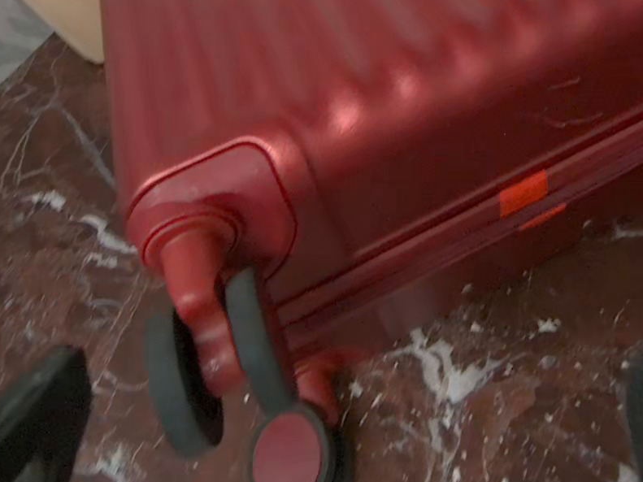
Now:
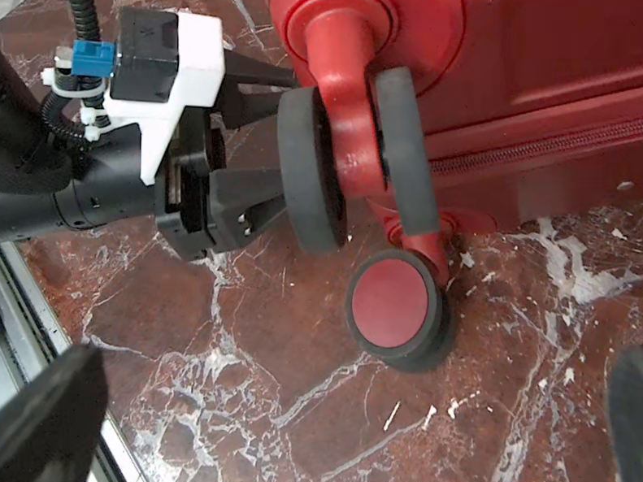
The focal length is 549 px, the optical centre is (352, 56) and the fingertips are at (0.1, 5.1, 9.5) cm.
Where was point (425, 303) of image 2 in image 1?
[318, 450]
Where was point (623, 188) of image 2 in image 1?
[467, 290]
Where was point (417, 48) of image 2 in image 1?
[261, 240]
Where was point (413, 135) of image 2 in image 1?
[260, 337]
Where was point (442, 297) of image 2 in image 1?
[335, 438]
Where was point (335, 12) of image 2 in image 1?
[184, 235]
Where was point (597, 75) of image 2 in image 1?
[413, 219]
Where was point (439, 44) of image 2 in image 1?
[278, 234]
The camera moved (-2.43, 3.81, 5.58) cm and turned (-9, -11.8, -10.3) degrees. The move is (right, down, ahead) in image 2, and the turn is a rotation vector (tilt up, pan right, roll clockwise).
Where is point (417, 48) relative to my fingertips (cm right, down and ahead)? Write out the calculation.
Match in image 1: (261, 240)
Lens distortion: small, but non-square pixels can throw off triangulation
Estimated depth ≈ 21.4 cm
Right of the camera = (x − centre x) × depth ÷ focal length = (417 − 352) × 21.4 ÷ 549 = 2.5 cm
Down from the camera = (y − centre y) × depth ÷ focal length = (48 − 56) × 21.4 ÷ 549 = -0.3 cm
From the fingertips = (right, down, depth) − fingertips = (2.5, -0.3, 21.4) − (0.1, 5.1, 9.5) = (2.4, -5.4, 11.9) cm
Between the fingers? no
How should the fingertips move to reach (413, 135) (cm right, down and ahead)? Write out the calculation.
Match in image 1: (260, 337)
Lens distortion: small, but non-square pixels can throw off triangulation
Estimated depth ≈ 16.8 cm
Right of the camera = (x − centre x) × depth ÷ focal length = (413 − 352) × 16.8 ÷ 549 = 1.9 cm
Down from the camera = (y − centre y) × depth ÷ focal length = (135 − 56) × 16.8 ÷ 549 = 2.4 cm
From the fingertips = (right, down, depth) − fingertips = (1.9, 2.4, 16.8) − (0.1, 5.1, 9.5) = (1.8, -2.7, 7.3) cm
Between the fingers? no
